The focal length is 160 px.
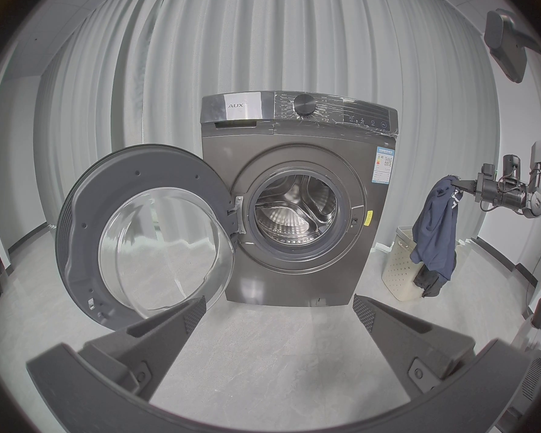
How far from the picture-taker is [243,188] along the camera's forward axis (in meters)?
0.481

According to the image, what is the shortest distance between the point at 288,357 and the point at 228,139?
0.772m

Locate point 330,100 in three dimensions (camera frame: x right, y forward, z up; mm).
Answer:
(159, 352, 315)

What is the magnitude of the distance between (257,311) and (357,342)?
46.2cm

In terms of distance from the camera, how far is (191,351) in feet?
1.499

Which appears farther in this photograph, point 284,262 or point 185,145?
point 185,145

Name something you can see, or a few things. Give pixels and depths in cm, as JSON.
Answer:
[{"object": "laundry basket", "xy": [398, 265], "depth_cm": 65.5}, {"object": "drum", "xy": [294, 212], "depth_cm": 80.1}]

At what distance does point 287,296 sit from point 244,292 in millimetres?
189

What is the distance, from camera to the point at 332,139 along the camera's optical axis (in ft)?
1.280

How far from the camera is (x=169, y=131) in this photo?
0.833m

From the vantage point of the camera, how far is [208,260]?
1.357ft

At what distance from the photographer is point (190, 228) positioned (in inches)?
13.68

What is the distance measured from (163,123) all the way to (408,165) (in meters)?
1.671

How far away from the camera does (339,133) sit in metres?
0.381

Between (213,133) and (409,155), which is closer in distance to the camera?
(213,133)

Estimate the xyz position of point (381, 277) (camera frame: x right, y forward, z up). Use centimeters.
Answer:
(68.5, 80.3, -37.7)

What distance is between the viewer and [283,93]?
0.357 meters

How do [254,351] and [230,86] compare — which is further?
[230,86]
